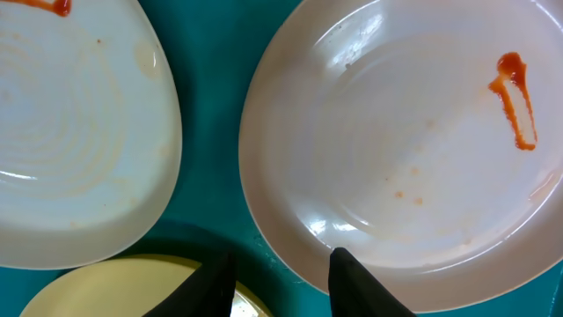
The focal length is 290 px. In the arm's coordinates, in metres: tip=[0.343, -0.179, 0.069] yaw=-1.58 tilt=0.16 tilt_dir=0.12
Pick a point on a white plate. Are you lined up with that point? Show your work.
White plate: pixel (388, 173)
Going straight down, the gripper lands at: (283, 186)
Error right in the image ~ 0.057 m
Error up in the image ~ 0.009 m
Image right, in the arm's axes = (cos(yaw), sin(yaw)) = (cos(-1.58), sin(-1.58)) = (-0.009, -1.000)
Image up, in the arm's axes = (-sin(yaw), cos(yaw)) = (1.000, -0.009)
Move = error right * image right + error up * image up = 0.057 * (-0.009, -1.000) + 0.009 * (1.000, -0.009) = (0.008, -0.057) m
New position = tip + move = (0.343, -0.179) + (0.008, -0.057) = (0.351, -0.236) m
Length of the move = sqrt(0.008**2 + (-0.057)**2) = 0.058 m
Lined up (within 0.02 m)? 0.058 >= 0.02, so no
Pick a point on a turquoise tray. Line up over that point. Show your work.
Turquoise tray: pixel (215, 33)
Going straight down, the gripper lands at: (283, 186)
Error right in the image ~ -0.034 m
Error up in the image ~ 0.078 m
Image right, in the arm's axes = (cos(yaw), sin(yaw)) = (cos(-1.58), sin(-1.58)) = (-0.009, -1.000)
Image up, in the arm's axes = (-sin(yaw), cos(yaw)) = (1.000, -0.009)
Move = error right * image right + error up * image up = -0.034 * (-0.009, -1.000) + 0.078 * (1.000, -0.009) = (0.078, 0.033) m
New position = tip + move = (0.343, -0.179) + (0.078, 0.033) = (0.421, -0.146) m
Length of the move = sqrt(0.078**2 + 0.033**2) = 0.085 m
Lined up before the move (within 0.02 m)? 0.085 >= 0.02, so no
